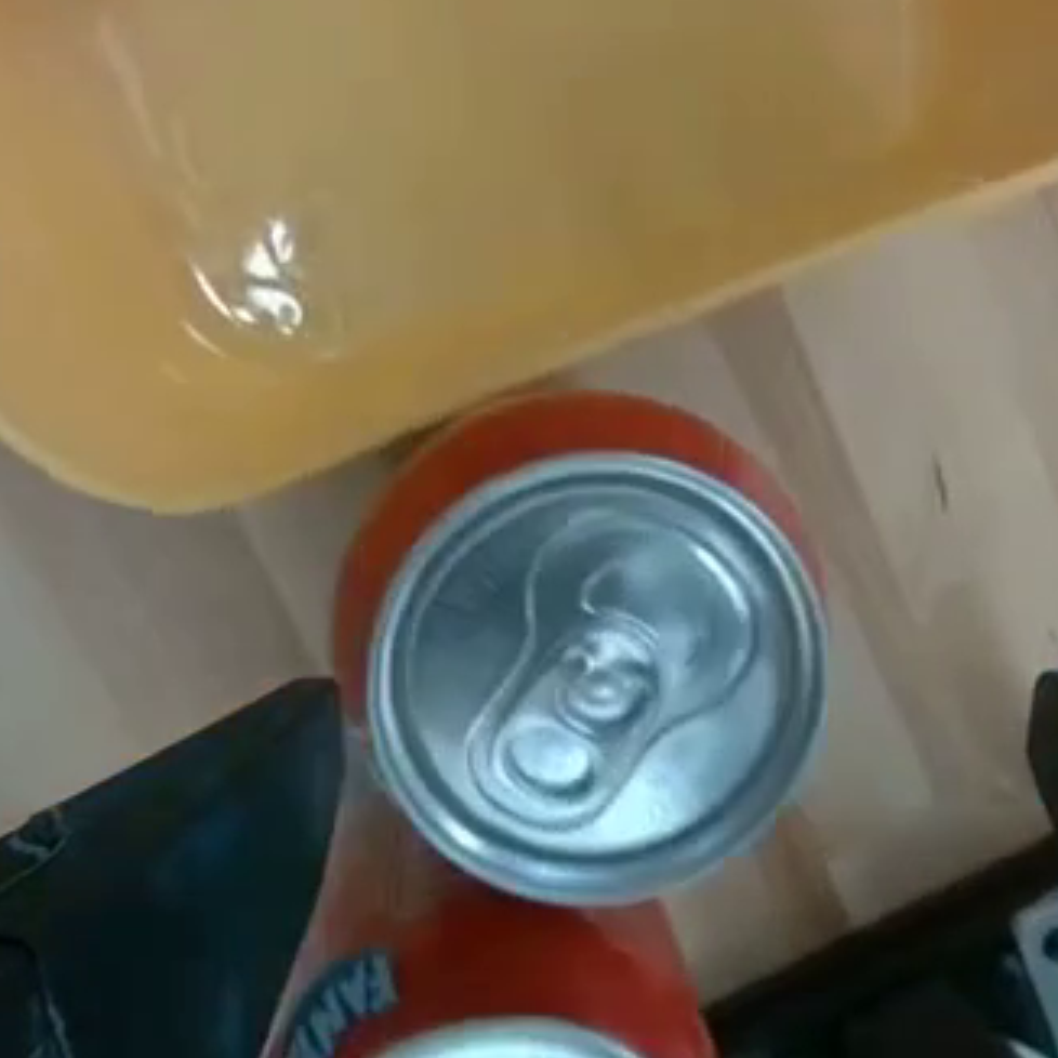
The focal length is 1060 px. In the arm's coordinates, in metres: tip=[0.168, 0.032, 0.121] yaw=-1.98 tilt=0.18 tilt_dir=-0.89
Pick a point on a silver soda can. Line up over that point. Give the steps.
Silver soda can: at (579, 592)
Going straight down, the gripper lands at: (694, 687)
Gap right in the picture: about -0.013 m
Gap up in the picture: about 0.012 m
Picture right, in the arm's axes = (cos(yaw), sin(yaw)) = (cos(-1.98), sin(-1.98)) = (-0.398, -0.917)
Picture up, in the arm's axes = (-sin(yaw), cos(yaw)) = (0.917, -0.398)
Move = gap right * picture right + gap up * picture up = -0.013 * (-0.398, -0.917) + 0.012 * (0.917, -0.398) = (0.016, 0.007) m
Target = tip + move = (0.168, 0.032) + (0.016, 0.007) = (0.184, 0.039) m
Distance to move = sqrt(0.016^2 + 0.007^2) = 0.017 m
Lined up before moving (within 0.02 m)? 0.017 < 0.02, so yes
